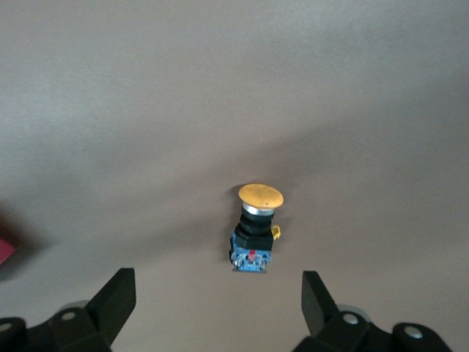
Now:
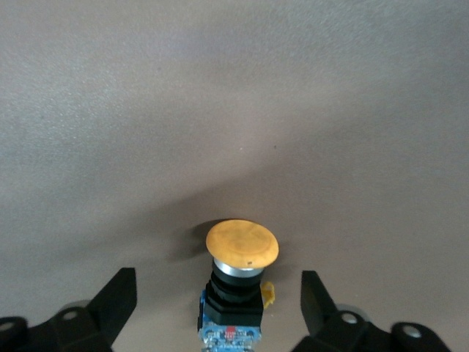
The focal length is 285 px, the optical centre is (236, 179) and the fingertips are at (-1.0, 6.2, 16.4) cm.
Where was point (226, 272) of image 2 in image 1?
[250, 212]
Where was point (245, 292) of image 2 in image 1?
[263, 227]
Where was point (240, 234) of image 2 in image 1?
[260, 190]
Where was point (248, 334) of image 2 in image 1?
[263, 257]
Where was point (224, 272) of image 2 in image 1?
[249, 212]
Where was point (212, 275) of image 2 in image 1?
[241, 216]
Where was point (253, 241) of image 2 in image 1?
[268, 194]
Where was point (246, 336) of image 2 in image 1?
[262, 258]
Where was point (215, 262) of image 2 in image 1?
[243, 207]
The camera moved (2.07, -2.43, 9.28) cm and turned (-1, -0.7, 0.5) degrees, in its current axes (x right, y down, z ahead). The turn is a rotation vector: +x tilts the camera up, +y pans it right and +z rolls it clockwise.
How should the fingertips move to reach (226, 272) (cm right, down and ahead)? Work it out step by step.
In image 1: (250, 212)
Lens distortion: small
Without the rotation = (250, 212) rotated by (1, 0.7, -0.5) degrees = (254, 207)
Disparity in y = 207 − 272 = -65 px
Pixels from centre = 207 − 179 = 28 px
Depth = (focal length × move down − pixels from centre × move ahead) / disparity = (285 × (-2.43) − 28 × 9.28) / (-65) = (-692.55 − 259.84) / (-65) = -952.39 / (-65) = 14.7 cm
Right of the camera = (x − centre x) × depth / focal length = (226 − 236) × 14.7 / 285 = -0.5 cm
Down from the camera = (y − centre y) × depth / focal length = (272 − 179) × 14.7 / 285 = 4.8 cm
From the fingertips = (right, down, depth) − fingertips = (-0.5, 4.8, 14.7) − (-1.0, 6.2, 16.4) = (0.5, -1.4, -1.7) cm
Between the fingers? maybe
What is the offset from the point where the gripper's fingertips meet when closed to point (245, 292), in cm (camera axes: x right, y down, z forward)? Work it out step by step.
In image 1: (263, 227)
Lens distortion: small
Without the rotation = (263, 227) rotated by (1, 0.7, -0.5) degrees = (267, 222)
Disparity in y = 222 − 292 = -70 px
Pixels from centre = 222 − 179 = 43 px
Depth = (focal length × move down − pixels from centre × move ahead) / disparity = (285 × (-2.43) − 43 × 9.28) / (-70) = (-692.55 − 399.04) / (-70) = -1091.59 / (-70) = 15.6 cm
Right of the camera = (x − centre x) × depth / focal length = (245 − 236) × 15.6 / 285 = 0.5 cm
Down from the camera = (y − centre y) × depth / focal length = (292 − 179) × 15.6 / 285 = 6.2 cm
From the fingertips = (right, down, depth) − fingertips = (0.5, 6.2, 15.6) − (-1.0, 6.2, 16.4) = (1.5, 0.0, -0.8) cm
Between the fingers? yes
